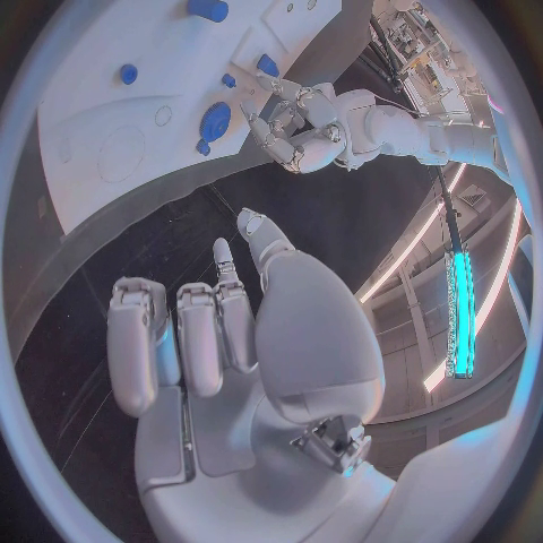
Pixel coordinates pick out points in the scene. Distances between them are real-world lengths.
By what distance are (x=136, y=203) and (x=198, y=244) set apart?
2.066 feet

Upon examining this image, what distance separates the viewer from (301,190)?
83.6cm

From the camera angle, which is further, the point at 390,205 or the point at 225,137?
the point at 390,205

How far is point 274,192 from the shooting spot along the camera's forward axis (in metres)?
0.877

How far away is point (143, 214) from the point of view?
0.222 metres

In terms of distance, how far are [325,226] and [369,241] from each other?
0.326 metres

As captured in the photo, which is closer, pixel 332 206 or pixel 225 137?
pixel 225 137

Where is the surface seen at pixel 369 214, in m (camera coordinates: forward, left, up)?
(0.798, -0.643, 0.282)

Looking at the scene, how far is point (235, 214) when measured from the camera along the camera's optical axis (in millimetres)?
1009

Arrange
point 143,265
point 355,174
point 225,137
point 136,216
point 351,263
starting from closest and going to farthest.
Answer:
point 136,216 < point 225,137 < point 143,265 < point 355,174 < point 351,263

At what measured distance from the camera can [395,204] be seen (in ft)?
2.359

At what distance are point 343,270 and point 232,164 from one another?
3.048ft

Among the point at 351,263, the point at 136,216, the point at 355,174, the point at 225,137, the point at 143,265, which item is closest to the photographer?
the point at 136,216

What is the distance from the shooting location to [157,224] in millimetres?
691

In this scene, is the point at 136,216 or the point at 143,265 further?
the point at 143,265

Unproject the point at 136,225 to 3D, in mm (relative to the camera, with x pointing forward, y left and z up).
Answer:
(614, 675, 189)

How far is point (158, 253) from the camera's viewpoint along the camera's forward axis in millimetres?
650

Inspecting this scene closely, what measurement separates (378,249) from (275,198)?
0.755 metres

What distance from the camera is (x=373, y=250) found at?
2.935 feet

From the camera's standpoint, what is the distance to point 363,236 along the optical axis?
87.1cm

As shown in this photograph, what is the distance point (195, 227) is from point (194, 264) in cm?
19.2

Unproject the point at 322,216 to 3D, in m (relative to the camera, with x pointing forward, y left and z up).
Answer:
(0.872, -0.347, 0.266)

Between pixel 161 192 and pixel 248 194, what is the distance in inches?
29.92
